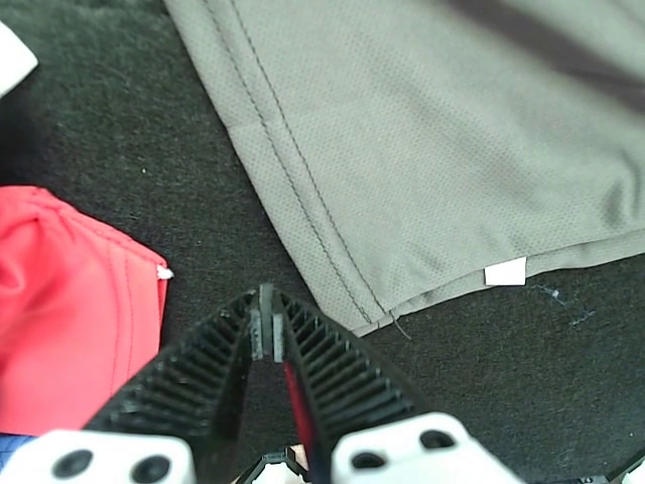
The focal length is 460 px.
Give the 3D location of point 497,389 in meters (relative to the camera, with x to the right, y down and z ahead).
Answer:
(0.084, 0.070, 0.208)

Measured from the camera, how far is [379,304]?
0.173m

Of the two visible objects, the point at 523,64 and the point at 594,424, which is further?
the point at 594,424

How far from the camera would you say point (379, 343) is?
7.48 inches

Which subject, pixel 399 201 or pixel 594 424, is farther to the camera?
pixel 594 424

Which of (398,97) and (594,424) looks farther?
(594,424)

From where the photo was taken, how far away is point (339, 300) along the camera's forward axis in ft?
0.559

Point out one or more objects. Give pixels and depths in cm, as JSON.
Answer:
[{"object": "small white tag", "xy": [505, 272], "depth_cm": 17.3}, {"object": "black table cover", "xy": [121, 152], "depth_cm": 14.4}]

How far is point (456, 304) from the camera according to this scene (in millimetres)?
182

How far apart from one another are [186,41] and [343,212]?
0.234ft

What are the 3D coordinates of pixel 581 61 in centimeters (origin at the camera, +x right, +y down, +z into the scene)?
(8.1, -5.2, 13.9)

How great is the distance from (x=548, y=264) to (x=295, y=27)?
0.125m

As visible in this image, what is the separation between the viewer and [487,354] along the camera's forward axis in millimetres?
197

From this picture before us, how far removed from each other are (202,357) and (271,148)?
0.072 metres

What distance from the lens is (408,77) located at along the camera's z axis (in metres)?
0.138

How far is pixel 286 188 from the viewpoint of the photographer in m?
0.153

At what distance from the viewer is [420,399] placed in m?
0.088

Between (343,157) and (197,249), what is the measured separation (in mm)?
61
